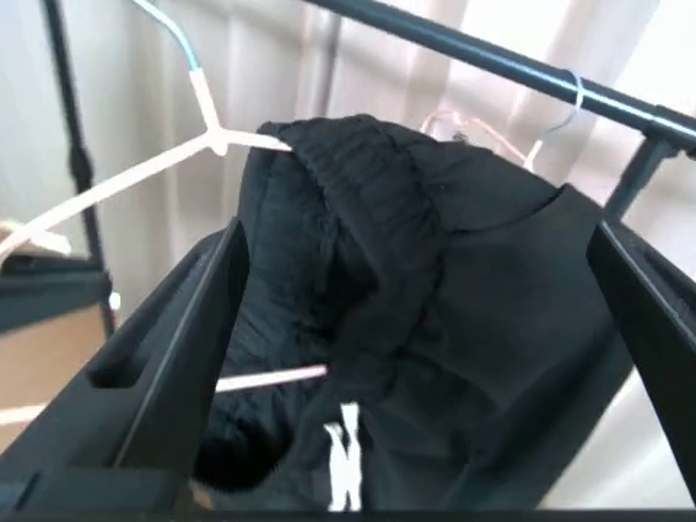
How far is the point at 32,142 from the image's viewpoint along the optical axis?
1298mm

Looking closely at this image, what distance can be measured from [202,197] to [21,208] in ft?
2.687

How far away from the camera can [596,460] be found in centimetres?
94.2

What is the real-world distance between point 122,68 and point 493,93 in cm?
77.1

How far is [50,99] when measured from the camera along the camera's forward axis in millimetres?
1156

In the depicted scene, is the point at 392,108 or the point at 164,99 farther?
the point at 164,99

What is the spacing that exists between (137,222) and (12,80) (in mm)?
440

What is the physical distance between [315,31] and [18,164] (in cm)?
108.2

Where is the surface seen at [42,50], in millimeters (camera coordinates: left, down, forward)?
(668, -464, 1074)

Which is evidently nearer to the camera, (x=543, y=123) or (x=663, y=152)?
(x=663, y=152)

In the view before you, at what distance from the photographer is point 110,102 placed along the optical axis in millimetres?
1067

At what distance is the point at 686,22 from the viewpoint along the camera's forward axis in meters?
0.490

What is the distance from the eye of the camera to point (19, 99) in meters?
1.215

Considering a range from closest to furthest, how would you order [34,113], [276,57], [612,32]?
1. [612,32]
2. [276,57]
3. [34,113]

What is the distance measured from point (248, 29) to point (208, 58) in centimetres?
11.5

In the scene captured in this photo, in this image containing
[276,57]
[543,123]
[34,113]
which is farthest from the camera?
[34,113]

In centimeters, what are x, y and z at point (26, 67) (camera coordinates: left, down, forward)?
(74.1, -44.9, 113.5)

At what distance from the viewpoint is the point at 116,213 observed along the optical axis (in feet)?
4.142

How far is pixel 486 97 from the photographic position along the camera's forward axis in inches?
26.67

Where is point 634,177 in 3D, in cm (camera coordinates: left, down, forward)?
(-27.7, -8.1, 42.8)

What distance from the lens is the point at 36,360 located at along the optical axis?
135.7 centimetres

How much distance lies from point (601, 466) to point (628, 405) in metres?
0.201

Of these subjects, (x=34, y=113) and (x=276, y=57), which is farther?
(x=34, y=113)
